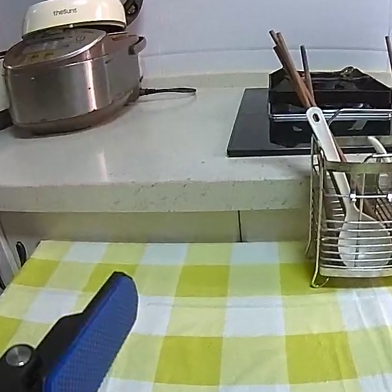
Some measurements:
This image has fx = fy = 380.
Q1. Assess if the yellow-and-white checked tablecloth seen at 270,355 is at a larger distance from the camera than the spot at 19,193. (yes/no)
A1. no

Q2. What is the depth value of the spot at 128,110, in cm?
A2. 81.1 centimeters

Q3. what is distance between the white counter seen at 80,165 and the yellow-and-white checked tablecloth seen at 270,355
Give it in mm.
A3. 358 millimeters

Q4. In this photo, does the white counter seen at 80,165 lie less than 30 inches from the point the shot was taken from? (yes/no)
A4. yes

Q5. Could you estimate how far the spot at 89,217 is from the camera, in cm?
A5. 49.5 centimeters

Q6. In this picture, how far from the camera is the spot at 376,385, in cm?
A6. 25.3 centimeters

